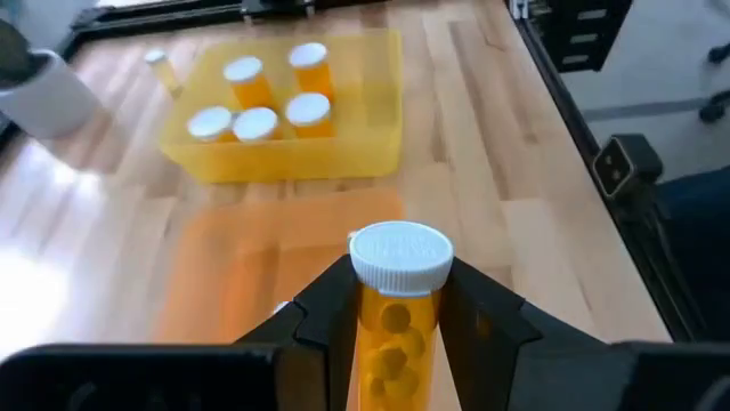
How wide is the round white cap located at (257, 121), for grasping purposes?
4.6 cm
For this image, determine the depth of the round white cap located at (257, 121).
38.4 cm
